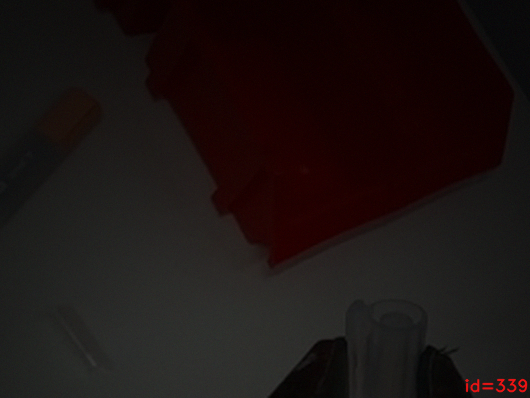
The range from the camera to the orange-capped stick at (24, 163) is 18.8in.
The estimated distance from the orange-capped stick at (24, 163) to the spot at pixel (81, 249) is 2.2in.
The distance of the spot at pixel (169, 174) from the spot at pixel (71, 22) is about 4.6in.
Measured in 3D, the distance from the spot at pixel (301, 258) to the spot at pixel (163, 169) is 4.2in.
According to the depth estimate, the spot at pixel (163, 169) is 20.8in from the camera.
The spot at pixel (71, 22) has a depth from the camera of 21.8in.
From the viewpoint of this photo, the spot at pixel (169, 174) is 20.9in away.
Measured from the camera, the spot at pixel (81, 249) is 18.9in away.
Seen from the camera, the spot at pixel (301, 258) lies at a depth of 21.3in.
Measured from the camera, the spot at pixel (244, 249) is 20.7in away.
